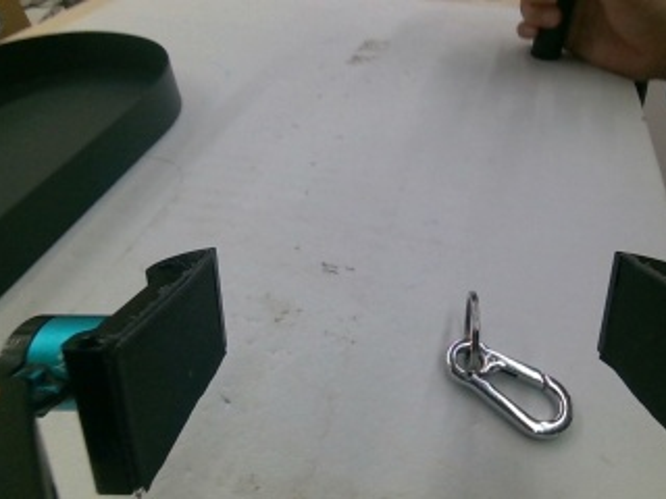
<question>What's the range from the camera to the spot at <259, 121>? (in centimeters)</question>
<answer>30.6 centimeters.</answer>
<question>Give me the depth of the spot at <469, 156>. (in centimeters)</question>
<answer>26.8 centimeters.</answer>
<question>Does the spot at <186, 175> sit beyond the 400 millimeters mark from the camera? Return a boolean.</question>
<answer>False</answer>
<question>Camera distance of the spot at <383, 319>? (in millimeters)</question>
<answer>192 millimeters.</answer>
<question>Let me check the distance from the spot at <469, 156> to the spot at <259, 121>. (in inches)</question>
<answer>5.5 inches.</answer>
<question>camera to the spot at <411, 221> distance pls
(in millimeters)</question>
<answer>232 millimeters.</answer>
